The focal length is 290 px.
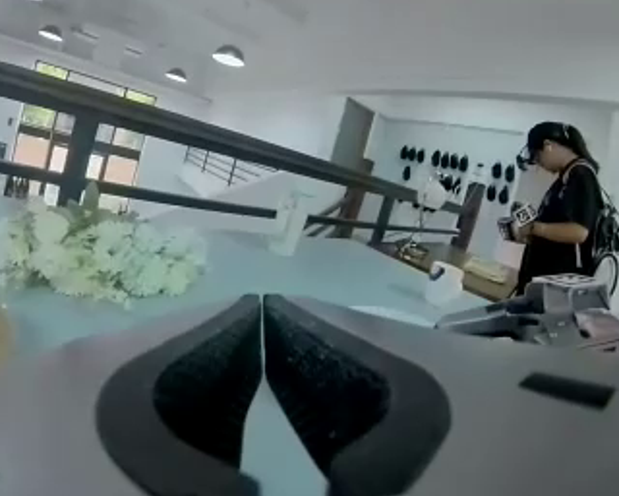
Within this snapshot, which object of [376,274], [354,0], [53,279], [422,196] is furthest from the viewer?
[354,0]

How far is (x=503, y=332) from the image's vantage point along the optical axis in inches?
11.43

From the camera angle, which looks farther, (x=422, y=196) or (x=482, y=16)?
(x=482, y=16)

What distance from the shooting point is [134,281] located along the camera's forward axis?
0.33 meters

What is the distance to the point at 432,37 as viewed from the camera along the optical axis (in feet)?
8.58

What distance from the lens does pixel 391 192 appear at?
142.9cm

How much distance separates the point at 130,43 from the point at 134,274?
21.283ft

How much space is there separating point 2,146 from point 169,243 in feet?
24.78

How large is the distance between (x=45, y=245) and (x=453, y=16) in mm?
3763

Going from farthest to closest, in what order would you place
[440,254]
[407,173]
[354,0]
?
1. [407,173]
2. [354,0]
3. [440,254]

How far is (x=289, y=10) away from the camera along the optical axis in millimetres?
3544

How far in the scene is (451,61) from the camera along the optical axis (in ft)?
8.27

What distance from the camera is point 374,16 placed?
10.036 feet

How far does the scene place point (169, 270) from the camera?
37.4cm

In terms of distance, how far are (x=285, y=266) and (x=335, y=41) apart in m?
4.15

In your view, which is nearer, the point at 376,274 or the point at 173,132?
the point at 173,132

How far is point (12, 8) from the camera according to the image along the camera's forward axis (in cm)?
235.0

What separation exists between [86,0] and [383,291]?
254.56 inches

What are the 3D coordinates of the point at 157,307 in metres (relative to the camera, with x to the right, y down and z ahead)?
(-0.188, 0.084, 0.351)

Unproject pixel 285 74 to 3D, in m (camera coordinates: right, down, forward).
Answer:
(-0.338, -2.884, 4.301)

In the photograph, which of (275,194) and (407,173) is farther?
(407,173)

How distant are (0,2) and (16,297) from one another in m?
6.85

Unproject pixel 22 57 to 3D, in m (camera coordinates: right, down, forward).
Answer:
(-5.715, -3.396, 3.199)
